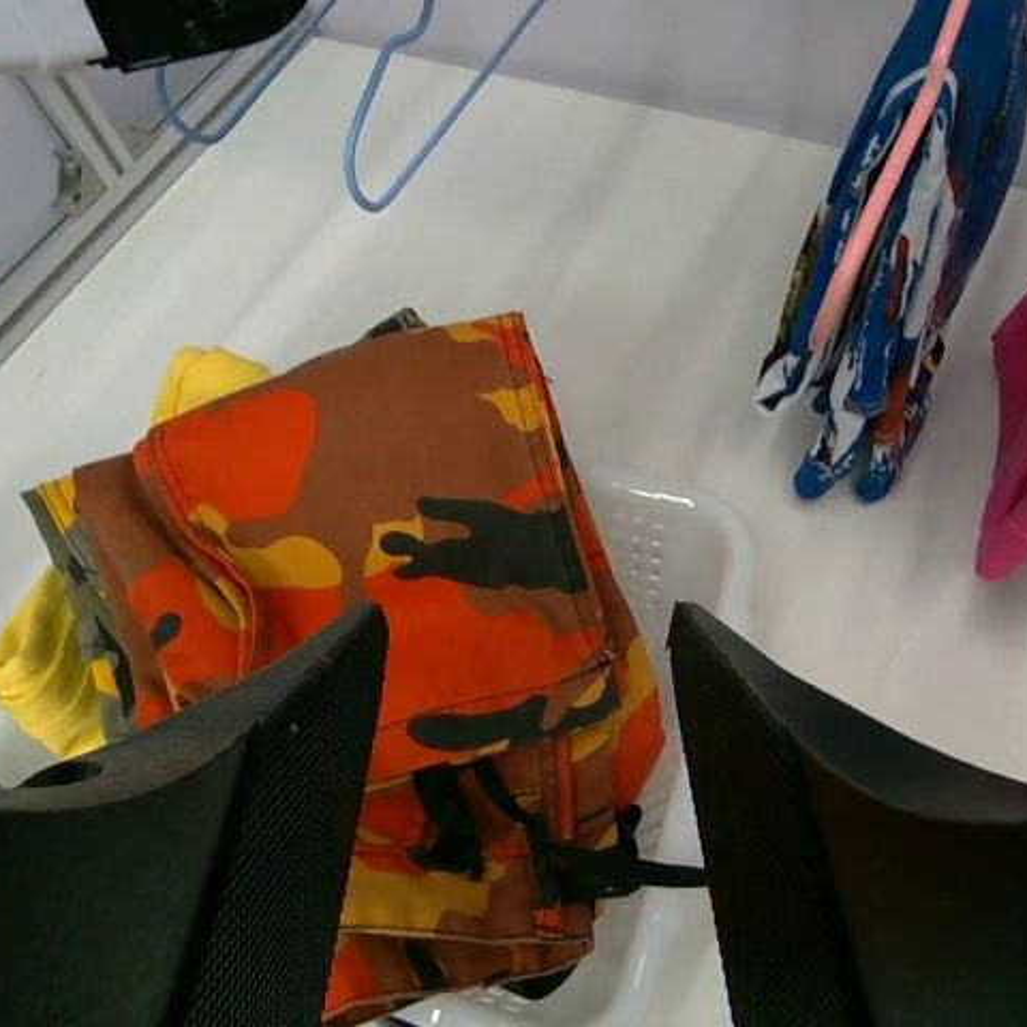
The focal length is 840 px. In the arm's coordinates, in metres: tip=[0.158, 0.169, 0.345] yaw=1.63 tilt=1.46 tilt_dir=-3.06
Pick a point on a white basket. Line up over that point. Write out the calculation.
White basket: at (677, 544)
Spot straight below the gripper: (627, 857)
Error right in the picture ≈ 0.033 m
Error up in the picture ≈ 0.161 m
Picture right, in the arm's axes = (cos(yaw), sin(yaw)) = (cos(1.63), sin(1.63)) = (-0.059, 0.998)
Picture up, in the arm's axes = (-sin(yaw), cos(yaw)) = (-0.998, -0.059)
Move = error right × picture right + error up × picture up = 0.033 × (-0.059, 0.998) + 0.161 × (-0.998, -0.059) = (-0.163, 0.023) m
Target = tip + move = (0.158, 0.169) + (-0.163, 0.023) = (-0.005, 0.192) m
Length of the move = √((-0.163)² + 0.023²) = 0.165 m
Lined up before the move (within 0.02 m)? 0.165 ≥ 0.02, so no
